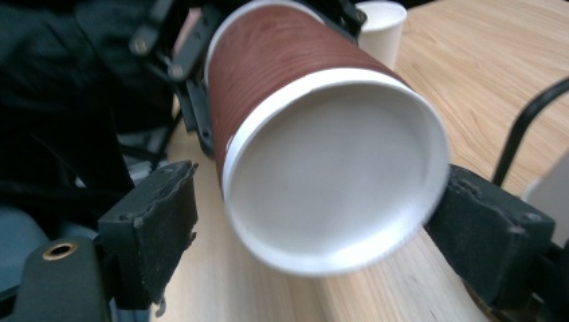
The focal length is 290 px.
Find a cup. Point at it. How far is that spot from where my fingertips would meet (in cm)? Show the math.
Where the fingertips would meet: at (306, 177), depth ≈ 11.2 cm
Cup: at (330, 138), depth ≈ 7.1 cm
Forward = object depth − fingertip depth = 7.1 − 11.2 = -4.1 cm
Right of the fingertips ≈ 0.3 cm
Down from the fingertips ≈ -1.2 cm
Straight-line distance = √(forward² + right² + down²) = √((-4.1)² + 0.3² + (-1.2)²) = 4.3 cm
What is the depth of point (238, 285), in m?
0.238
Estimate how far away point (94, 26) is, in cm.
27.2
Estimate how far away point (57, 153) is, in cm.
38.6
